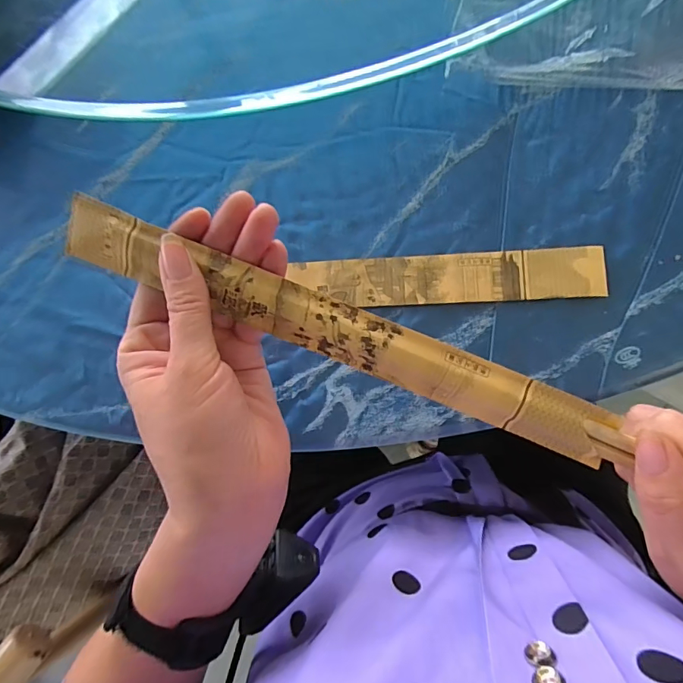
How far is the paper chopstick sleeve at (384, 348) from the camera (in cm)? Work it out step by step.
Endpoints: (71, 221), (634, 453)
True size ~ 27.6 cm
Apparent size = sqrt((634 - 71)**2 + (453 - 221)**2) = 609 px
Focal length ~ 450 px
Distance from the camera = focal length * true size / apparent size = 450 * 27.6 / 609 = 20.4 cm
